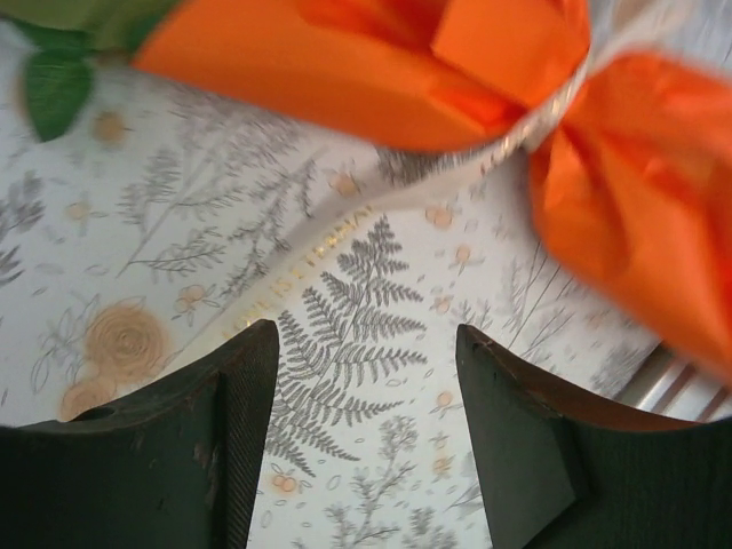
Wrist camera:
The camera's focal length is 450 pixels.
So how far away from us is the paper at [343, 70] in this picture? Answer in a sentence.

The paper at [343, 70] appears at a camera distance of 8.1 inches.

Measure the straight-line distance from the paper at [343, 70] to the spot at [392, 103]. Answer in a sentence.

Going straight from the paper at [343, 70] to the spot at [392, 103] covers 1.1 inches.

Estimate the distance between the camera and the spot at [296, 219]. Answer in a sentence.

The spot at [296, 219] has a depth from the camera of 10.2 inches.

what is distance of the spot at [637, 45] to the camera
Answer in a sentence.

The distance between the lens and the spot at [637, 45] is 8.6 inches.

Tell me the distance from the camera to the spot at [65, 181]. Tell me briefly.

The scene depth at the spot at [65, 181] is 9.6 inches.

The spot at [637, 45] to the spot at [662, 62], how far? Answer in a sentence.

Taking depth into account, the spot at [637, 45] and the spot at [662, 62] are 0.6 inches apart.

